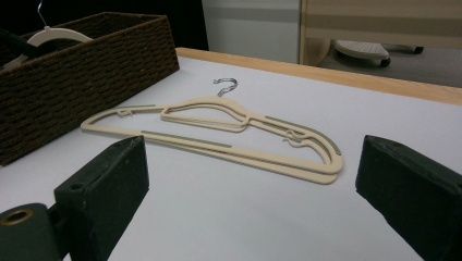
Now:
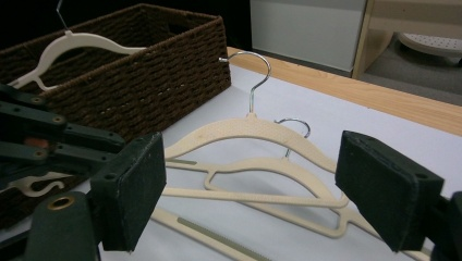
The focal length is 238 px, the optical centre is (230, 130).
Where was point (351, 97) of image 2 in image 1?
[267, 70]
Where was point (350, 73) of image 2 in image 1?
hidden
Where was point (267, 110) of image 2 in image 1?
[204, 80]
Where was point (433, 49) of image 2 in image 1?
[360, 53]
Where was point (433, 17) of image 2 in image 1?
[350, 26]
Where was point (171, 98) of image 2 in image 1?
[131, 73]
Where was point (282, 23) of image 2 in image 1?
[235, 35]
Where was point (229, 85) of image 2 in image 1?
[178, 68]
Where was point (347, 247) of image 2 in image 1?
[244, 139]
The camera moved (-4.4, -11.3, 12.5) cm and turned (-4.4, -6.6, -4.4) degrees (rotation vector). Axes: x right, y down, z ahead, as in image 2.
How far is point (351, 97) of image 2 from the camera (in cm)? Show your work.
Same point in image 1: (267, 70)
Lens distortion: small
With the camera's turn undone = (267, 70) rotated by (4.4, 6.6, 4.4) degrees = (302, 53)
Parallax in x = 302 - 351 = -49 px
Pixels from centre = 302 - 230 = 72 px
Depth = (focal length * move right - pixels from centre * move ahead) / parallax = (238 * (-4.4) - 72 * 12.5) / (-49) = (-1047.2 - 900) / (-49) = -1947.2 / (-49) = 39.7 cm
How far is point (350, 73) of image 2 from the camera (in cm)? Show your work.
Same point in image 1: hidden, so can't triangulate
Depth by eye ~ 140.9 cm
